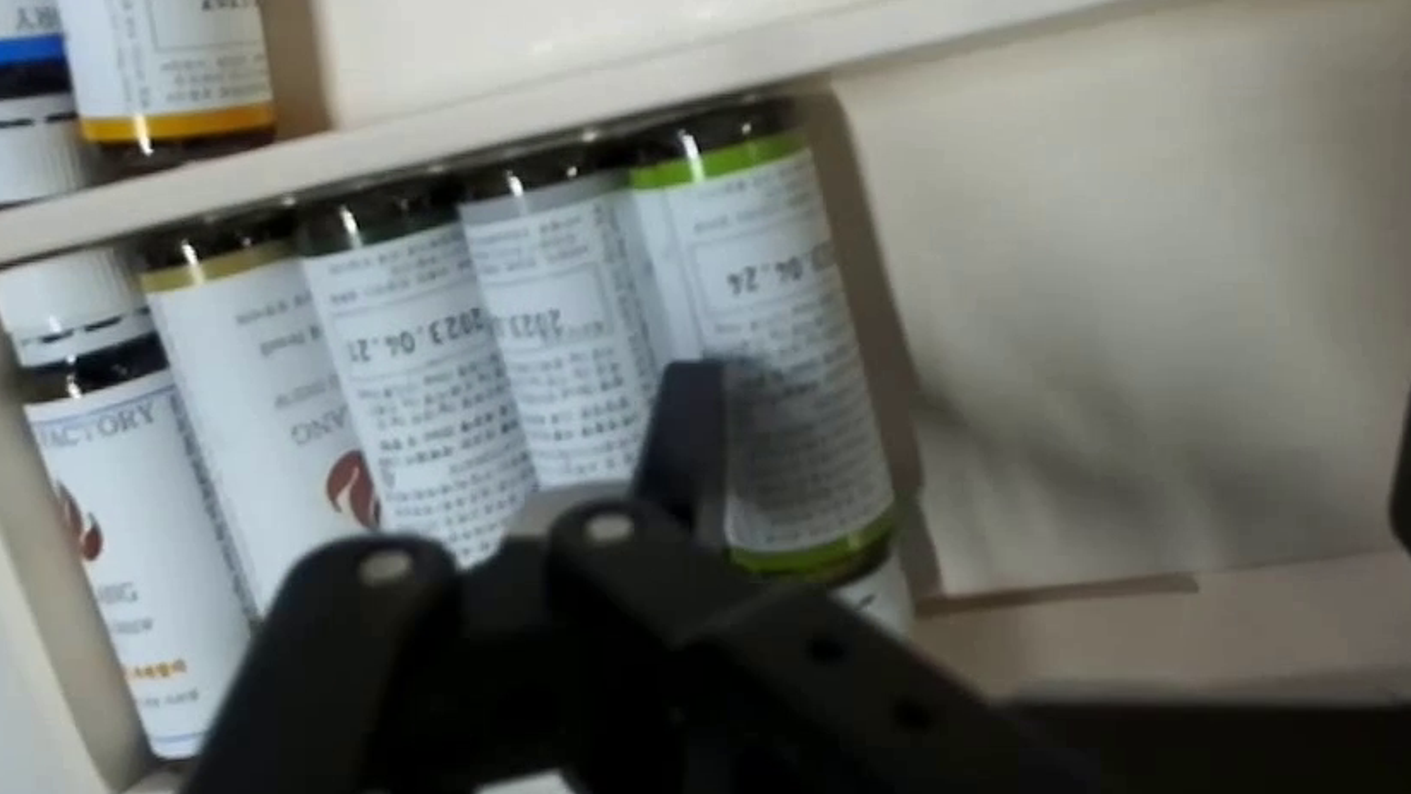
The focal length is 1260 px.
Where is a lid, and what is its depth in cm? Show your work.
Pixel: (14, 158)
Opposite edges: (6, 100), (16, 202)
Size in pixels = √((16 − 6)² + (202 − 100)²) = 102 px
Real size ≈ 1.4 cm
Depth = focal length × real size ÷ size in pixels = 1260 × 1.4 ÷ 102 = 17.3 cm
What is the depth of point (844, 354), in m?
0.169
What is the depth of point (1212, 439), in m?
0.178
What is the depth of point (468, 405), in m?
0.173
